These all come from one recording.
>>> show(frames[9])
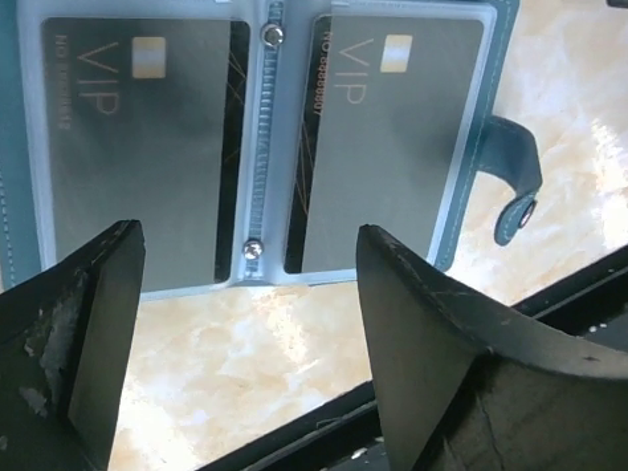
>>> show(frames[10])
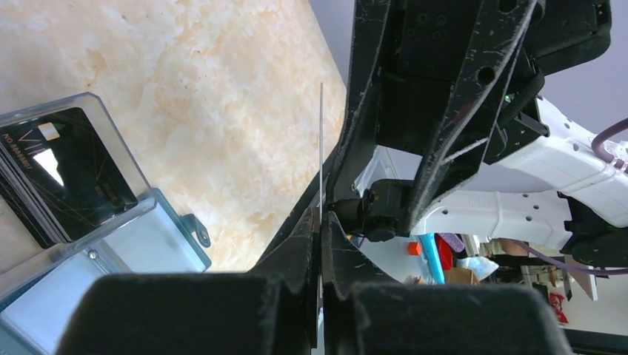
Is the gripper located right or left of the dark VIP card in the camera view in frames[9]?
Right
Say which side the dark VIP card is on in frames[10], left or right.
Left
